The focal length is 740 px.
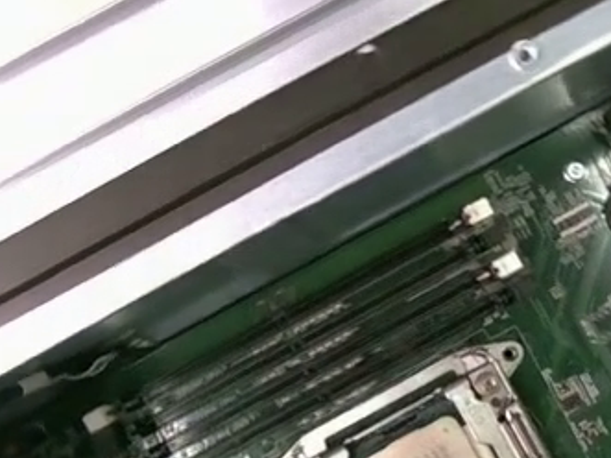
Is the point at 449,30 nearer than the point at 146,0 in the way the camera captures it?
Yes

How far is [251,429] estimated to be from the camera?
261mm

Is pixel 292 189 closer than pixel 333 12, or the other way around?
pixel 292 189

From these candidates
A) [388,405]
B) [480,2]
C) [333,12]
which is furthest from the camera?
[333,12]

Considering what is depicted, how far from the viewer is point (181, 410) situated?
10.42 inches

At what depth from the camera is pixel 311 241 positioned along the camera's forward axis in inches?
9.19

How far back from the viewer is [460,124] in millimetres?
116

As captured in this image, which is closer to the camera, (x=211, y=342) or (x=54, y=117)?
(x=211, y=342)

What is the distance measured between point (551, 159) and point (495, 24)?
156mm

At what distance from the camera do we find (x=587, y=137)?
0.258m

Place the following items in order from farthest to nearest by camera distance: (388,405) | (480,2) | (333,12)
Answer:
(333,12) → (388,405) → (480,2)

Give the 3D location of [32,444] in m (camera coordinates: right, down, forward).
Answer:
(-0.098, 0.078, 0.273)

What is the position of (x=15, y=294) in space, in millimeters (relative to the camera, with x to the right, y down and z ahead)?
(-45, 11, 121)

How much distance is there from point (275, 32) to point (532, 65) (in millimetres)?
202

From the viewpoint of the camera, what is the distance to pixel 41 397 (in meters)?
0.255

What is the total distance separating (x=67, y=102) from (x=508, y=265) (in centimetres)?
18.6

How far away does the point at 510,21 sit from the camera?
0.114 metres

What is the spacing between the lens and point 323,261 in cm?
26.1

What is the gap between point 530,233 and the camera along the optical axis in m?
0.258

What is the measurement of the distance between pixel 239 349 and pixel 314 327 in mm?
28

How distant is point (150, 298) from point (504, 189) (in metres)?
0.170

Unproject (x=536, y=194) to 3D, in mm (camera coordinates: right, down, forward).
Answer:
(83, -13, 259)

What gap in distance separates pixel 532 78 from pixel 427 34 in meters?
0.018
